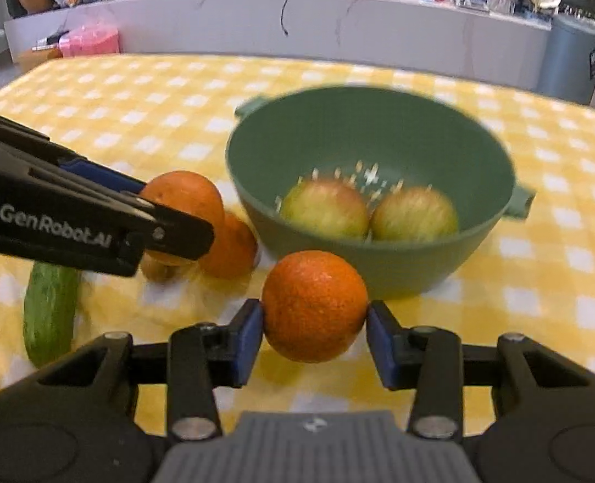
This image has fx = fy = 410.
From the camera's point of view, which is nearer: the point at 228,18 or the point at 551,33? point at 551,33
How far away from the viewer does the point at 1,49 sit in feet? 6.7
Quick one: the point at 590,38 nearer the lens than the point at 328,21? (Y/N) Y
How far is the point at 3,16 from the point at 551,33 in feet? 10.5
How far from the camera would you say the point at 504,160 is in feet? 0.9
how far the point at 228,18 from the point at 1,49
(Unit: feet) 5.9
